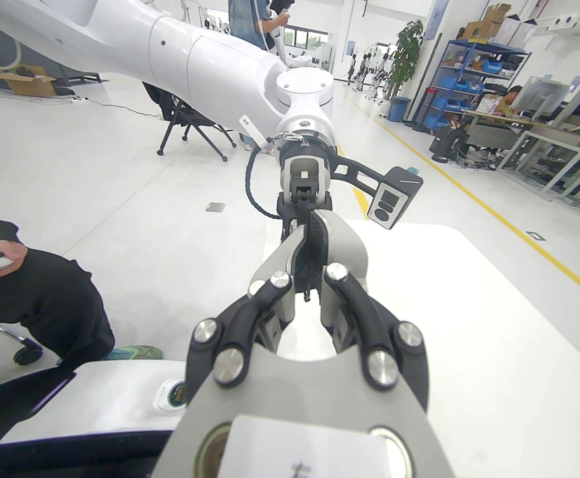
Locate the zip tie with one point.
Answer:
(308, 265)

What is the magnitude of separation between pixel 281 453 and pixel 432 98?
5.443 metres

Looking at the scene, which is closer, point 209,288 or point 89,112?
point 209,288

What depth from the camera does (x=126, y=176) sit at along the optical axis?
1.752 m

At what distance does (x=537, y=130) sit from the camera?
2791 mm

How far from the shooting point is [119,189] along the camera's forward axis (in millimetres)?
1609

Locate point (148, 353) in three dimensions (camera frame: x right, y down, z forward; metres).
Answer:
(-0.585, 0.479, 0.743)

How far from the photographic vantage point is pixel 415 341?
0.064 meters

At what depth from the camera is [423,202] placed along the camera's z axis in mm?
2150

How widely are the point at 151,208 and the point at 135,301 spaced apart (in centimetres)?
77.9

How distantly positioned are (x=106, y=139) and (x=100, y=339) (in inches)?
100.66

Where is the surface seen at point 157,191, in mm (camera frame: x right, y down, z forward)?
(-1237, -266, 1657)

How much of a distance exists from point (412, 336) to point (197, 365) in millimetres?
68

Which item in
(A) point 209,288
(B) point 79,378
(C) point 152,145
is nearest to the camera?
(B) point 79,378

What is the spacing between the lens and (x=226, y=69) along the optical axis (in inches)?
9.38

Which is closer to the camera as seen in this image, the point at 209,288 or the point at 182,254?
the point at 209,288

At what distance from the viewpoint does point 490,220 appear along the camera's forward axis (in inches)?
80.30

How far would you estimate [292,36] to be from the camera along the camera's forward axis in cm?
534.0
